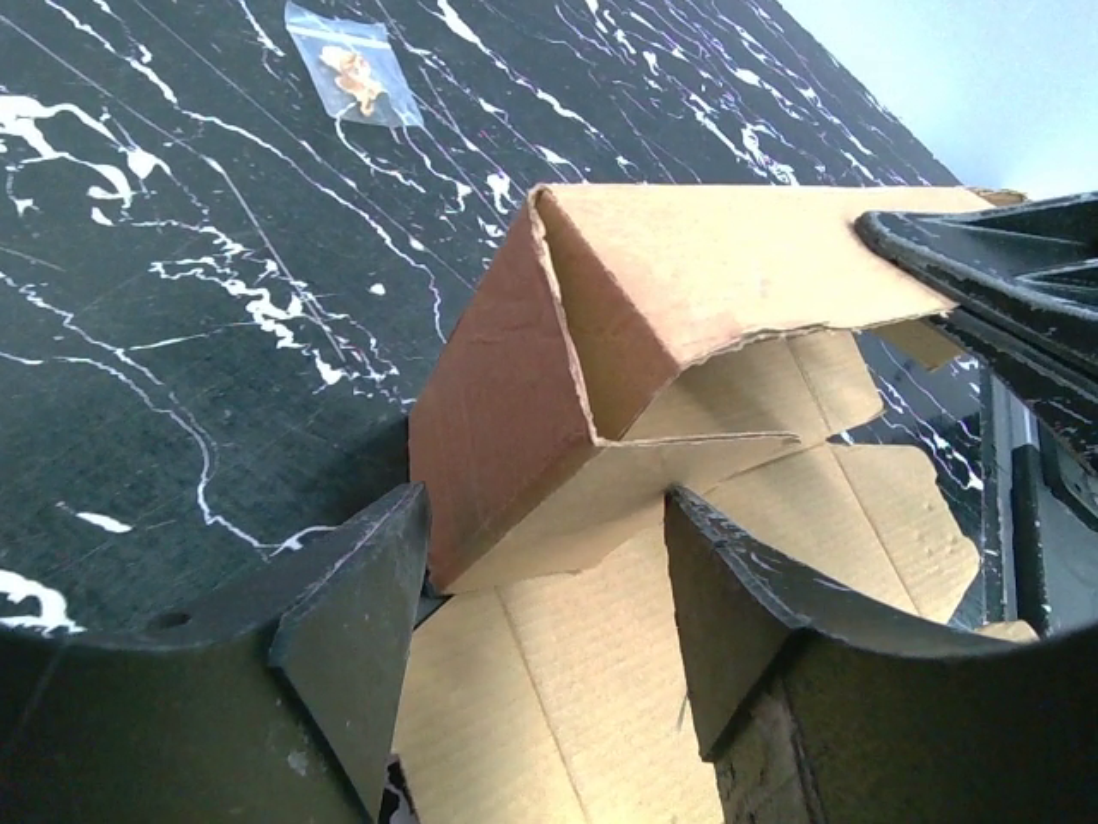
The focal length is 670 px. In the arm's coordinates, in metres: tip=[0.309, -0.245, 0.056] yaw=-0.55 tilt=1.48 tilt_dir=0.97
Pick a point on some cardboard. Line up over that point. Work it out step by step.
Cardboard: pixel (601, 369)
Going straight down, the gripper lands at: (543, 504)
Error right in the image ≈ -0.012 m (as if seen from straight overhead; perspective puts the point's pixel right of the landing spot)
Error up in the image ≈ 0.003 m
Image right, in the arm's axes = (cos(yaw), sin(yaw)) = (cos(-0.55), sin(-0.55)) = (0.853, -0.523)
Image up, in the arm's axes = (-sin(yaw), cos(yaw)) = (0.523, 0.853)
Move = error right · image right + error up · image up = -0.012 · (0.853, -0.523) + 0.003 · (0.523, 0.853) = (-0.009, 0.009) m
Target = tip + move = (0.309, -0.245) + (-0.009, 0.009) = (0.300, -0.236) m
Distance to move = √((-0.009)² + 0.009²) = 0.013 m
Lined up already (within 0.02 m)? 0.013 < 0.02, so yes
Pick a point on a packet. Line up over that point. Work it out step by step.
Packet: pixel (349, 55)
Going straight down, the gripper lands at: (543, 504)
Error right in the image ≈ -0.070 m
Error up in the image ≈ 0.192 m
Image right, in the arm's axes = (cos(yaw), sin(yaw)) = (cos(-0.55), sin(-0.55)) = (0.853, -0.523)
Image up, in the arm's axes = (-sin(yaw), cos(yaw)) = (0.523, 0.853)
Move = error right · image right + error up · image up = -0.070 · (0.853, -0.523) + 0.192 · (0.523, 0.853) = (0.041, 0.200) m
Target = tip + move = (0.309, -0.245) + (0.041, 0.200) = (0.350, -0.045) m
Distance to move = √(0.041² + 0.200²) = 0.204 m
Lined up already (within 0.02 m)? 0.204 ≥ 0.02, so no
